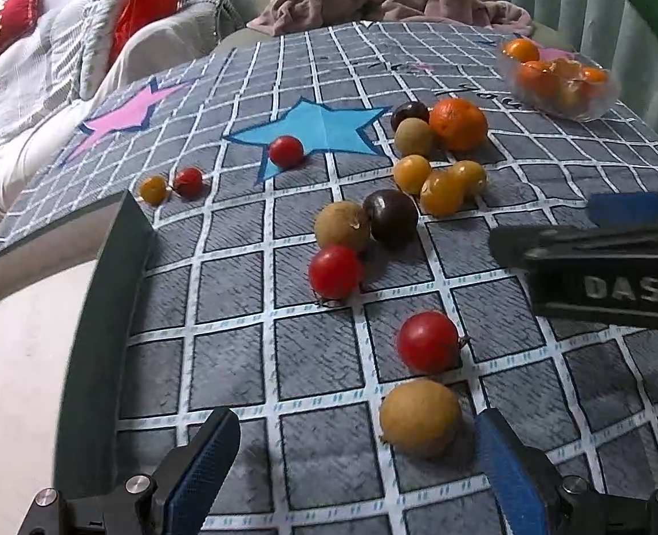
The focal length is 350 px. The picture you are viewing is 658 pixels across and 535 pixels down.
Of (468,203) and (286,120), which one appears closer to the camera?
(468,203)

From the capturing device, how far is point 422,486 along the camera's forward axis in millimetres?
99

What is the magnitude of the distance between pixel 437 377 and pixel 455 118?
15.9 cm

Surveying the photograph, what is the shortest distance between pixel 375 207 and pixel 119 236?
5.26 inches

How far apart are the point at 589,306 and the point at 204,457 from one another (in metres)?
0.12

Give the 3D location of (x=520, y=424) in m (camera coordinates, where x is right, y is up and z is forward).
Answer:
(0.070, -0.056, 0.107)

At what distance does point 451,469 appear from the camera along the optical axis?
0.10 m

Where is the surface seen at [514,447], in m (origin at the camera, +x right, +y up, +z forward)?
(0.050, -0.047, 0.076)

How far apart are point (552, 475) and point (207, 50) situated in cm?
108.5

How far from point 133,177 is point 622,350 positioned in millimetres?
350

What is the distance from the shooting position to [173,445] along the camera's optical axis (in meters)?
0.12

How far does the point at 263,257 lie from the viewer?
0.18 m

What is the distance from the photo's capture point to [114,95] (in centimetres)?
48.8

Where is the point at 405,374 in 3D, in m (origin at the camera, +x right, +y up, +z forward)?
(0.029, -0.040, 0.127)

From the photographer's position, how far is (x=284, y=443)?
0.12 meters

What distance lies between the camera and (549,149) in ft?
0.71

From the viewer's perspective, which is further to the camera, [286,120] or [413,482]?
[286,120]

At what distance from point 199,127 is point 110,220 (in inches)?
5.72

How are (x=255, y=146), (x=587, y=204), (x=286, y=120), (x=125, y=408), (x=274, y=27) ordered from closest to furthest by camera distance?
(x=125, y=408) → (x=587, y=204) → (x=255, y=146) → (x=286, y=120) → (x=274, y=27)

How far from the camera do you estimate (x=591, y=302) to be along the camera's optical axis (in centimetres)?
7.7

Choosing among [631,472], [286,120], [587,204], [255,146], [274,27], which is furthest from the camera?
[274,27]

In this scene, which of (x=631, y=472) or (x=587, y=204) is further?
(x=587, y=204)

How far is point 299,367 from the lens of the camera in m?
0.14
